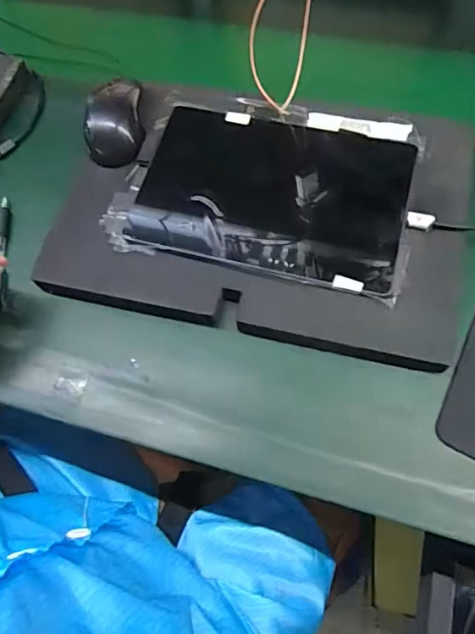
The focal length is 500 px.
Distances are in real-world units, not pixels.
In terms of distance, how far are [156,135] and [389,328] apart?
29.9 centimetres

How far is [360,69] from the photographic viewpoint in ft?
1.993

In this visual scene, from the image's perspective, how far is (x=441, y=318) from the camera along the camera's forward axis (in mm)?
442

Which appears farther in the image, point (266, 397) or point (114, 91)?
point (114, 91)

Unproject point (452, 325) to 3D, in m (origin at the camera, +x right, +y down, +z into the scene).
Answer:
(0.186, 0.007, 0.442)

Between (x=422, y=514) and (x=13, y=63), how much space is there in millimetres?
617

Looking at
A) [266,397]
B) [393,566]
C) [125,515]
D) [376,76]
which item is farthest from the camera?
[393,566]

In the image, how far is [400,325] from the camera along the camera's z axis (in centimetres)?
43.1

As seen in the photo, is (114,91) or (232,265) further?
(114,91)

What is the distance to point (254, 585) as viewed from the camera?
1.713ft

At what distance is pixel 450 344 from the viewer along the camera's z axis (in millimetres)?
435

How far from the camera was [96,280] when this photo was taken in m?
0.464

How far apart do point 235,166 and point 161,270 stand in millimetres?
136

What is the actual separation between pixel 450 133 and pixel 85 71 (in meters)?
0.437

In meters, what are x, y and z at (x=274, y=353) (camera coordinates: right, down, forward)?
(0.034, 0.033, 0.460)

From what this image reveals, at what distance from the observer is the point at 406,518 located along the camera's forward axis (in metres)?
0.397

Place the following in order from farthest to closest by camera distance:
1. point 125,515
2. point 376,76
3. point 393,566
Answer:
point 393,566, point 376,76, point 125,515

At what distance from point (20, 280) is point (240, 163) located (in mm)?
248

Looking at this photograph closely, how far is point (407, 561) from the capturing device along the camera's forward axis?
805 mm

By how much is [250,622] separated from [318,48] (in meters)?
0.628

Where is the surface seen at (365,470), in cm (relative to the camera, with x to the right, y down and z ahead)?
(10.4, 12.5, 41.8)

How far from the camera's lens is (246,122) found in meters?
0.510
